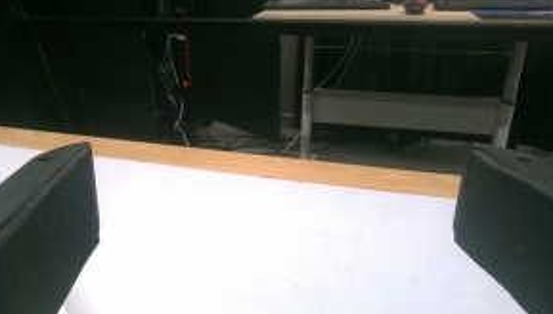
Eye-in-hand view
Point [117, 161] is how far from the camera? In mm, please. Around 506 mm.
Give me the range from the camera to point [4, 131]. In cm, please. About 62 cm.
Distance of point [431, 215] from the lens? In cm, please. Its depth is about 42 cm.
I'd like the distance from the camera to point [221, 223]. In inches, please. Estimated at 16 in.
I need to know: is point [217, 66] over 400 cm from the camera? no
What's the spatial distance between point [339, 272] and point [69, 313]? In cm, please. I'd say 20 cm.
